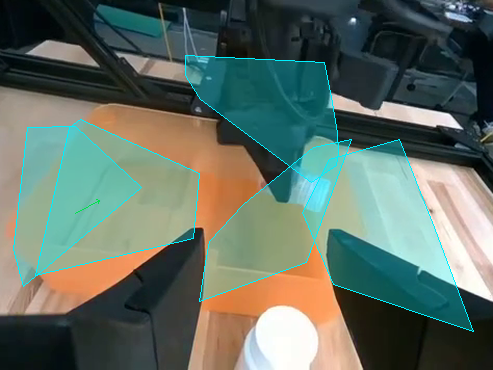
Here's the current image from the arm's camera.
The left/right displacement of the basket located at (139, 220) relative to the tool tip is 10.5 centimetres left.
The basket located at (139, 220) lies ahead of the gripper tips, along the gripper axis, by 19.4 centimetres.
